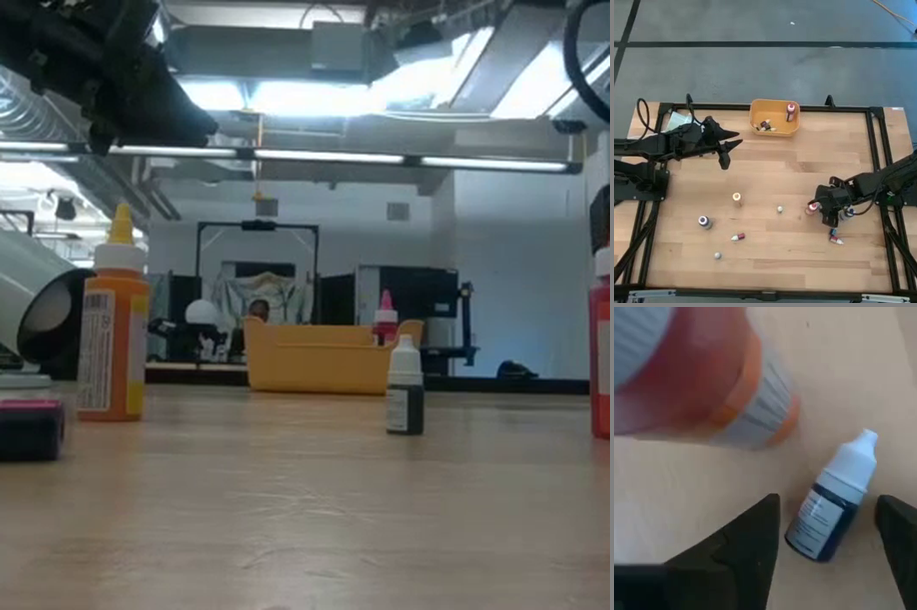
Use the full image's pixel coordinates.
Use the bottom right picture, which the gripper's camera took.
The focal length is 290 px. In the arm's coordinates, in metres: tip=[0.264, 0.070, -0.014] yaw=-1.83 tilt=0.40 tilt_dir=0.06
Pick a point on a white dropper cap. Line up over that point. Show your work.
White dropper cap: pixel (853, 464)
Where the gripper would land: (834, 511)
Offset right in the picture ≈ 0.007 m
Offset up in the picture ≈ 0.017 m
Picture right, in the arm's axes = (cos(yaw), sin(yaw)) = (cos(-1.83), sin(-1.83)) = (-0.256, -0.967)
Picture up, in the arm's axes = (-sin(yaw), cos(yaw)) = (0.967, -0.256)
Move = offset right × picture right + offset up × picture up = 0.007 × (-0.256, -0.967) + 0.017 × (0.967, -0.256) = (0.015, -0.011) m
Target = tip + move = (0.264, 0.070) + (0.015, -0.011) = (0.279, 0.059) m
Distance to move = √(0.015² + (-0.011)²) = 0.019 m
Lined up before the move (within 0.02 m)? 0.019 < 0.02, so yes
